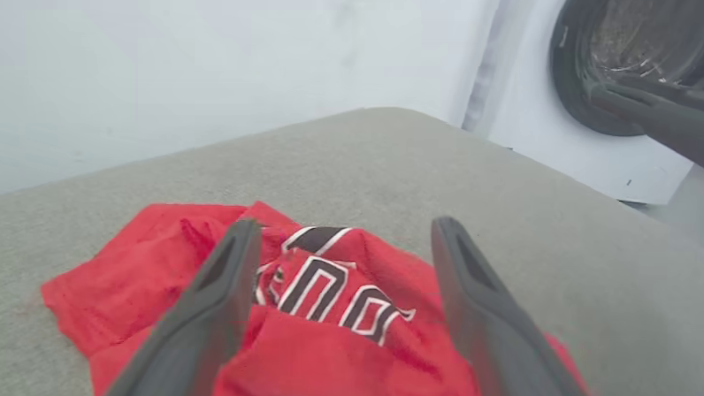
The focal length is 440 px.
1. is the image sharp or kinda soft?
It's fairly soft and hazy, with the gripper fingers looking blurry.
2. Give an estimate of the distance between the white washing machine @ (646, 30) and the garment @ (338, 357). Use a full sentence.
The actual distance between the white washing machine @ (646, 30) and the garment @ (338, 357) is close to 1.055 metres.
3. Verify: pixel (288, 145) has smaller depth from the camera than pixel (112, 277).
Nope
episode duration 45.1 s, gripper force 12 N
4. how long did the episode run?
The episode ran for 45.1 s.
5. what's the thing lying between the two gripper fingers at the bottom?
It's a crumpled piece of red fabric with black and white markings.
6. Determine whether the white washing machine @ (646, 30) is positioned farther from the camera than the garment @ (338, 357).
Yep
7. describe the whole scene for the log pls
A gripper is reaching over a grey surface where a bunched-up red cloth with black and white lettering or patterning is lying. Behind the surface is a plain pale backdrop, and at the upper right there's a white panel with a round, dark-rimmed door standing open.
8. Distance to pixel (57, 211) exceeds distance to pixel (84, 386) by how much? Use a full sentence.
With pixel (84, 386) set to zero depth, pixel (57, 211) sits at 0.113 metres.
